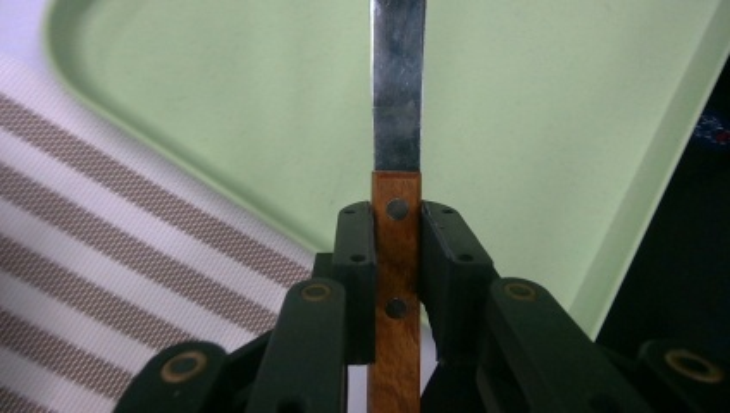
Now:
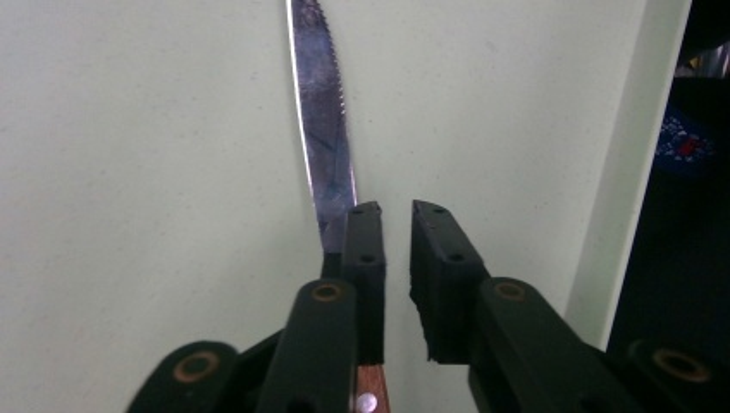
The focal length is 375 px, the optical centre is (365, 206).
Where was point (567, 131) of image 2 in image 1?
[650, 79]
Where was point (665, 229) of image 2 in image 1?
[703, 174]
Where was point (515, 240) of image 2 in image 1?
[603, 138]
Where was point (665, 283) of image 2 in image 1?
[698, 207]
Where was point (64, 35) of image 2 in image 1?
out of view
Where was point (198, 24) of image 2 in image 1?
out of view
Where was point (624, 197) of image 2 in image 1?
[684, 125]
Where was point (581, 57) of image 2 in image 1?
[668, 33]
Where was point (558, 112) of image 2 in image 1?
[646, 65]
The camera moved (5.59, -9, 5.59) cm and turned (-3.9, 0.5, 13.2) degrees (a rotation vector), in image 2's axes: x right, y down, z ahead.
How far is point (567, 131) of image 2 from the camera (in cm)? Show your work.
Same point in image 1: (650, 79)
Lens distortion: small
Without the rotation = (650, 79) rotated by (3.9, -0.5, -13.2) degrees = (614, -13)
Disparity in y = -13 - 131 = -144 px
Pixels from centre = -13 - 206 = -219 px
Depth = (focal length · move down - pixels from centre · move ahead) / disparity = (375 · (-9) - (-219) · 5.59) / (-144) = (-3375 - (-1224.21)) / (-144) = -2150.79 / (-144) = 14.9 cm
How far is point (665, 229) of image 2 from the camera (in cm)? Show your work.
Same point in image 1: (703, 174)
Lens distortion: small
Without the rotation = (703, 174) rotated by (3.9, -0.5, -13.2) degrees = (683, 72)
Disparity in y = 72 - 229 = -157 px
Pixels from centre = 72 - 206 = -134 px
Depth = (focal length · move down - pixels from centre · move ahead) / disparity = (375 · (-9) - (-134) · 5.59) / (-157) = (-3375 - (-749.06)) / (-157) = -2625.94 / (-157) = 16.7 cm
